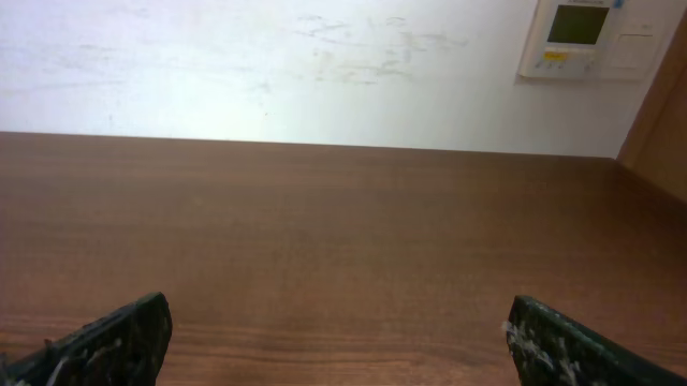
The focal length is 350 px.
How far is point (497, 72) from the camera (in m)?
0.562
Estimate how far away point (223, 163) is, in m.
0.536
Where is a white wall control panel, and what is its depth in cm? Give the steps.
Position in the image: (585, 39)
Edges: (528, 39), (657, 39)
Size in pixels = 657 - 528 = 129 px
Real size ~ 19.6 cm
Distance from the camera = focal length * real size / size in pixels = 350 * 19.6 / 129 = 53.2 cm
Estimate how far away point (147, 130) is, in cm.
59.7
